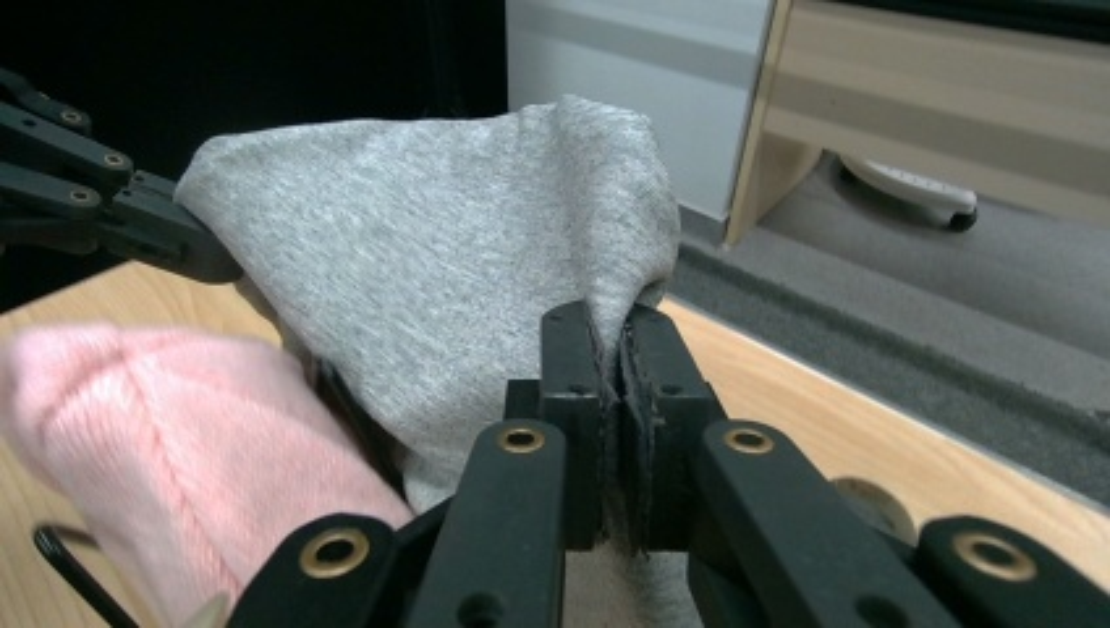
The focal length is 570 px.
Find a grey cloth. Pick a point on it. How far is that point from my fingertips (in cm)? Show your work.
Where the fingertips would meet: pixel (598, 347), depth ≈ 11.2 cm
Grey cloth: pixel (414, 231), depth ≈ 16.8 cm
Ahead = object depth - fingertip depth = 16.8 - 11.2 = 5.6 cm
Right of the fingertips ≈ -5.0 cm
Down from the fingertips ≈ -3.1 cm
Total distance = √(ahead² + right² + down²) = √(5.6² + (-5.0)² + (-3.1)²) = 8.1 cm
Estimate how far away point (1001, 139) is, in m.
1.009
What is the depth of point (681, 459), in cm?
7.7
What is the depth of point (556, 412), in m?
0.078
